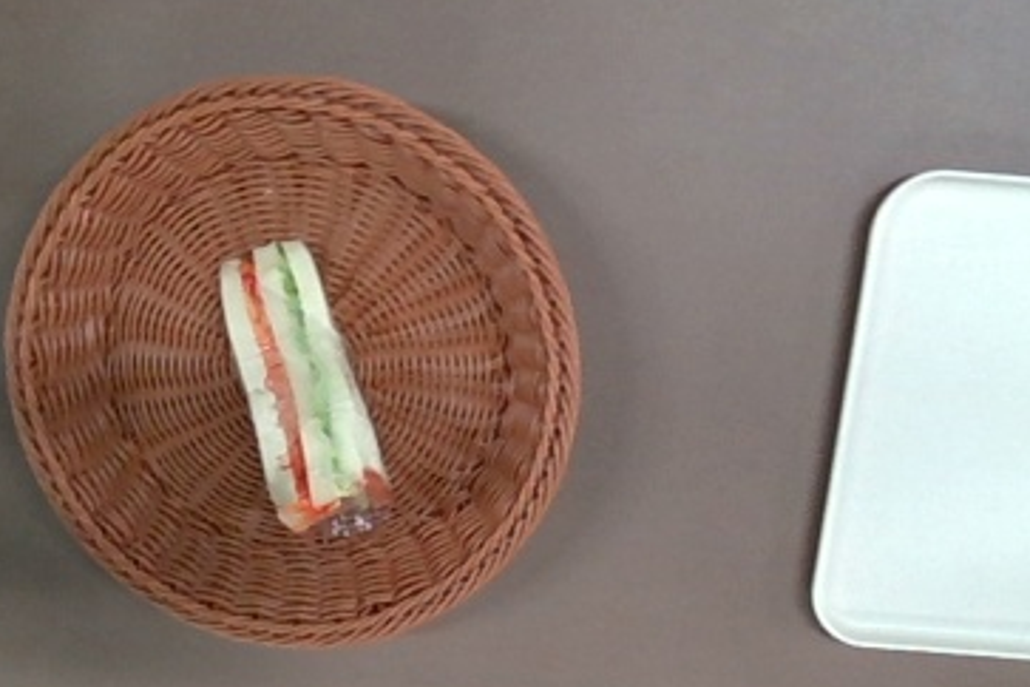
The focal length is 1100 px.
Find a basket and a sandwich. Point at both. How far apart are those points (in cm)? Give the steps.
Basket: at (129, 220), depth ≈ 57.0 cm
Sandwich: at (302, 387), depth ≈ 52.1 cm
Gap across the image ≈ 13.3 cm
Depth gap = 57.0 − 52.1 = 4.9 cm
Straight-line distance = √(gap across the image² + depth gap²) = √(13.3² + 4.9²) = 14.2 cm
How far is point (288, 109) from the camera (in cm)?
52.4
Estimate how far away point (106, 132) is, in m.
0.584
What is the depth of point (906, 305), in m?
0.586
